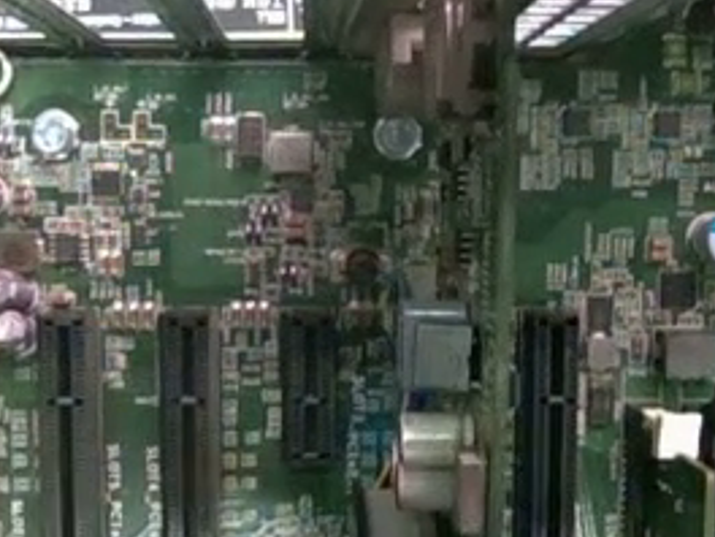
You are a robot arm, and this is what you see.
Operator: What distance is the surface at <310, 400> from the camera at (metres)? Reply in plain English.
Robot: I'd estimate 0.182 meters.
Operator: Compare the surface at <236, 109> with the surface at <483, 497>: which one is closer to the camera? Reply in plain English.
Robot: It's the surface at <483, 497>.
Operator: What's the camera depth reading for the surface at <174, 226> (metres)? Reply in plain English.
Robot: Around 0.183 meters.
Operator: How far from the camera would you say the surface at <155, 139> is (metres)? Reply in plain English.
Robot: It's 0.183 meters away.
Operator: What is the distance between the camera and the surface at <104, 324> (metres)? Reply in plain English.
Robot: Somewhere near 0.184 meters.
